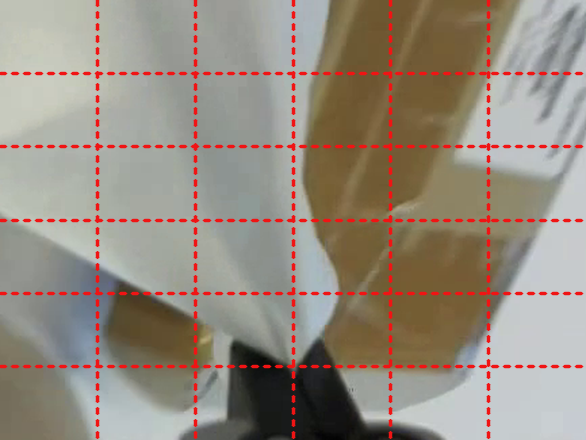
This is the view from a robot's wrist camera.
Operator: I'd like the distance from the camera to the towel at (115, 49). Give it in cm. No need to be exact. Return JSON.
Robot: {"estimate_cm": 17}
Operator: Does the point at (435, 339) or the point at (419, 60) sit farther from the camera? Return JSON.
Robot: {"estimate": "point at (435, 339)"}
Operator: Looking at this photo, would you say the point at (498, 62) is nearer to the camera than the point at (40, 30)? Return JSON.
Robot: {"estimate": false}
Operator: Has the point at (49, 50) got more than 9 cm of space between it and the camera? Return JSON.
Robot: {"estimate": true}
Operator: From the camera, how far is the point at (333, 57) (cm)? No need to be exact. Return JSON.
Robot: {"estimate_cm": 31}
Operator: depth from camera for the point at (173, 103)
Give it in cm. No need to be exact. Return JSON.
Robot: {"estimate_cm": 17}
